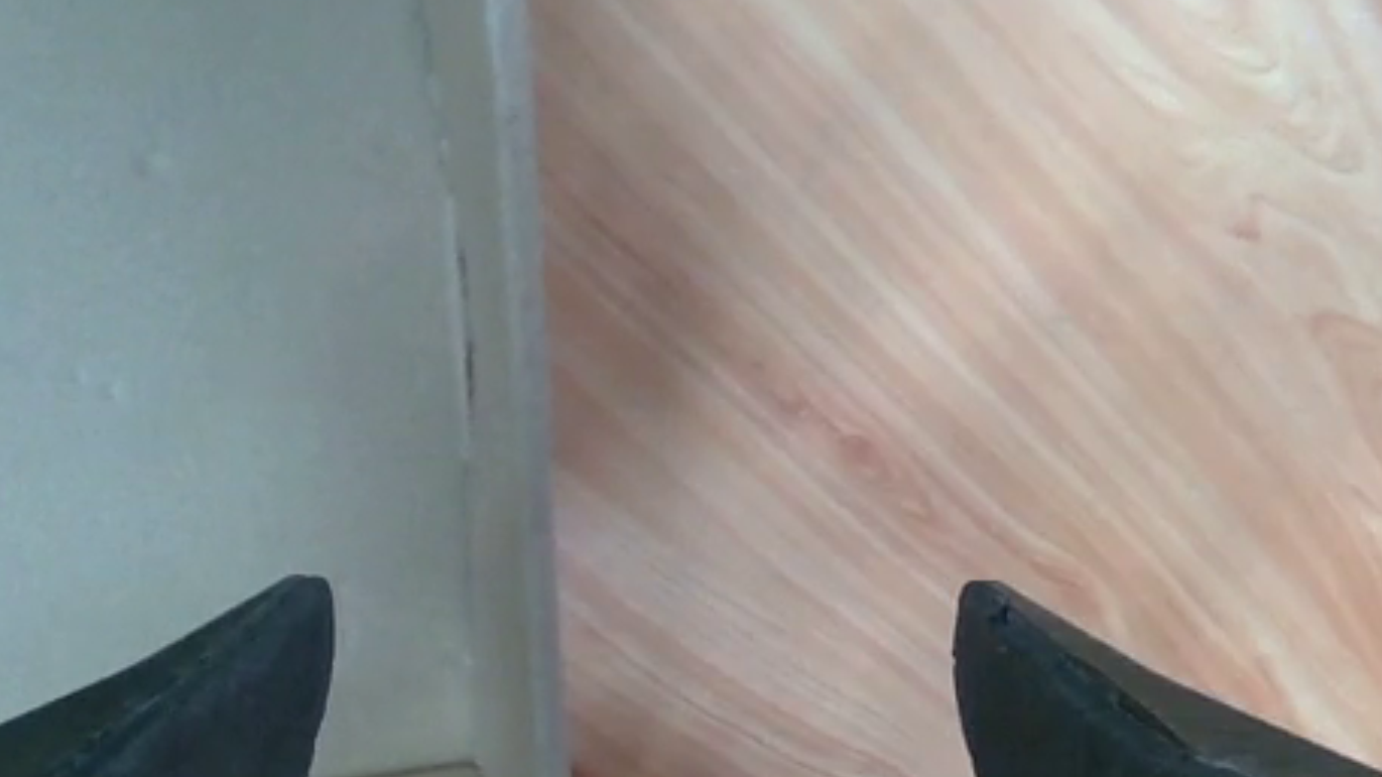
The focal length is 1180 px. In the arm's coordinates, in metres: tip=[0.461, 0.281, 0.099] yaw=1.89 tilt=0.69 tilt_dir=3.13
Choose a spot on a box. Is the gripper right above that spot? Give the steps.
Box: pixel (119, 201)
Going straight down, the gripper lands at: (571, 563)
Gap right in the image ≈ -0.064 m
Gap up in the image ≈ 0.049 m
Image right, in the arm's axes = (cos(yaw), sin(yaw)) = (cos(1.89), sin(1.89)) = (-0.314, 0.949)
Image up, in the arm's axes = (-sin(yaw), cos(yaw)) = (-0.949, -0.314)
Move = gap right · image right + gap up · image up = -0.064 · (-0.314, 0.949) + 0.049 · (-0.949, -0.314) = (-0.026, -0.076) m
Goal = tip + move = (0.461, 0.281) + (-0.026, -0.076) = (0.435, 0.205) m
Length of the move = √((-0.026)² + (-0.076)²) = 0.080 m
Lined up (within 0.02 m)? 0.080 ≥ 0.02, so no
